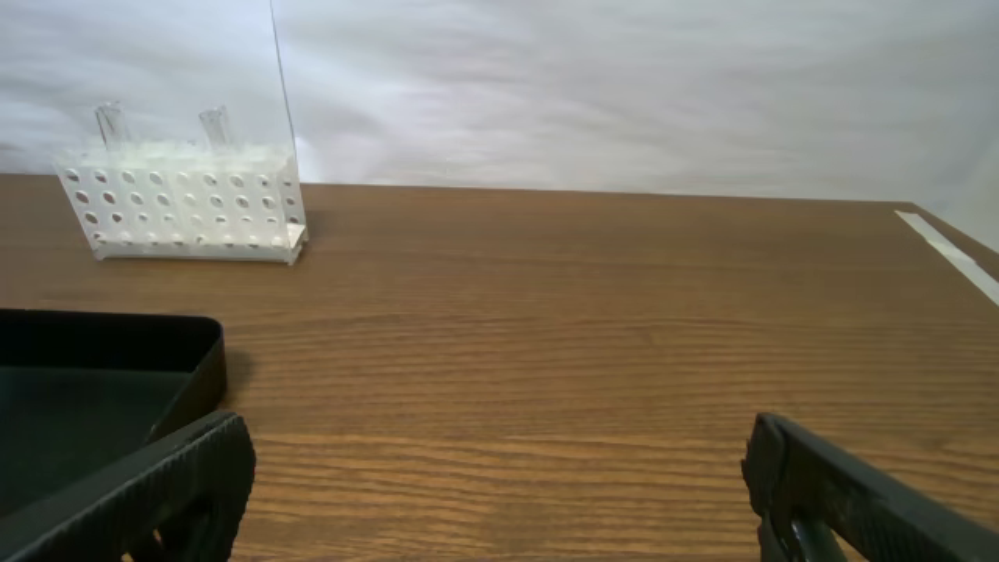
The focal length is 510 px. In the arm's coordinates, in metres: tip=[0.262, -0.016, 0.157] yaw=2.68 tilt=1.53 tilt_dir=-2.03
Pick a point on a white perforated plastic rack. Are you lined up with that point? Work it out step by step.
White perforated plastic rack: pixel (175, 200)
Going straight down, the gripper lands: below the image
Error right in the image: about -0.276 m
Error up in the image: about 0.332 m
Image right, in the arm's axes = (cos(yaw), sin(yaw)) = (cos(2.68), sin(2.68)) = (-0.895, 0.445)
Image up, in the arm's axes = (-sin(yaw), cos(yaw)) = (-0.445, -0.895)
Move = error right * image right + error up * image up = -0.276 * (-0.895, 0.445) + 0.332 * (-0.445, -0.895) = (0.099, -0.420) m
New position = tip + move = (0.262, -0.016) + (0.099, -0.420) = (0.361, -0.436) m
Length of the move = sqrt(0.099^2 + (-0.420)^2) = 0.432 m
Lined up (within 0.02 m)? 0.432 >= 0.02, so no
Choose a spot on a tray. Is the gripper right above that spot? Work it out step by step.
Tray: pixel (113, 377)
Going straight down, the gripper lands: below the image
Error right in the image: about -0.250 m
Error up in the image: about 0.182 m
Image right, in the arm's axes = (cos(yaw), sin(yaw)) = (cos(2.68), sin(2.68)) = (-0.895, 0.445)
Image up, in the arm's axes = (-sin(yaw), cos(yaw)) = (-0.445, -0.895)
Move = error right * image right + error up * image up = -0.250 * (-0.895, 0.445) + 0.182 * (-0.445, -0.895) = (0.143, -0.274) m
New position = tip + move = (0.262, -0.016) + (0.143, -0.274) = (0.405, -0.290) m
Length of the move = sqrt(0.143^2 + (-0.274)^2) = 0.309 m
Lined up (within 0.02 m)? 0.309 >= 0.02, so no
